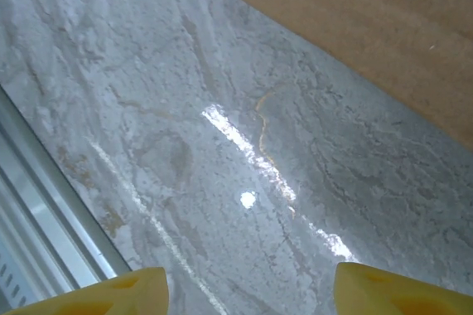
(1) How far do I shift left or right to line up with the metal rail at pixel 14,206 in millimeters? Answer in a sentence.
Solution: The lateral shift required before the jaws line up with the metal rail at pixel 14,206 is 179 mm to the left.
(2) Tell me how much farther the gripper must advance to line up with the metal rail at pixel 14,206. Answer in millimeters. Answer in a sentence.
Solution: Ignoring sideways offset, the metal rail at pixel 14,206 is ahead of the fingertips along the gripper's axis by 137 mm.
